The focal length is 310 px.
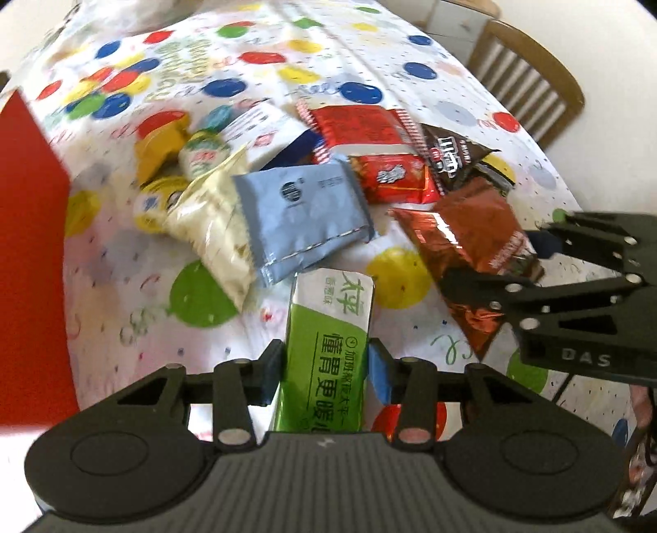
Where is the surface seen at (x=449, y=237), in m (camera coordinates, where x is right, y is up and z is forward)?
(0.066, 0.019, 0.154)

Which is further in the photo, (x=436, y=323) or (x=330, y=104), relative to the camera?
(x=330, y=104)

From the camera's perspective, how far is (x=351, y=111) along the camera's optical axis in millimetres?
214

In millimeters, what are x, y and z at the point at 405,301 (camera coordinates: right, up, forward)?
(50, -18, 190)

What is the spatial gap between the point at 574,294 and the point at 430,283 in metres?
0.107

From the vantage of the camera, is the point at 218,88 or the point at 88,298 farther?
the point at 218,88

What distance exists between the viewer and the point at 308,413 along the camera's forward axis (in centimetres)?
13.0

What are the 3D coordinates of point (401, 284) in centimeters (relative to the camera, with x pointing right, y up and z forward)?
(4.9, -0.7, 19.4)

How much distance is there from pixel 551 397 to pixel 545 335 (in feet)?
0.503

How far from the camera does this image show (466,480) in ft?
0.142

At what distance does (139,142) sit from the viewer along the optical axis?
21.0cm

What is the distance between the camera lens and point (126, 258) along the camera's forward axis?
0.171 metres

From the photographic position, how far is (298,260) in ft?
0.534

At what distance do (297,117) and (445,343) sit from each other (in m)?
0.215

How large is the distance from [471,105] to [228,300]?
35.4cm

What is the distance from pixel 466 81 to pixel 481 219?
32.4 centimetres

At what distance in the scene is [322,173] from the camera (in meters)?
0.169

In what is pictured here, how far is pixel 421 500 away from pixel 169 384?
7.4cm

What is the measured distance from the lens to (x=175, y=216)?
0.489ft

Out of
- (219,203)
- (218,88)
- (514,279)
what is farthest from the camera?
(218,88)

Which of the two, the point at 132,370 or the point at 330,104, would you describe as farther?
the point at 330,104

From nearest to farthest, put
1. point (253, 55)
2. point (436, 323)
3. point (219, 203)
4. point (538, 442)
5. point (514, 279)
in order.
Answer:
point (538, 442) < point (514, 279) < point (219, 203) < point (436, 323) < point (253, 55)

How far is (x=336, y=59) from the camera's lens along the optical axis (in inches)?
11.62
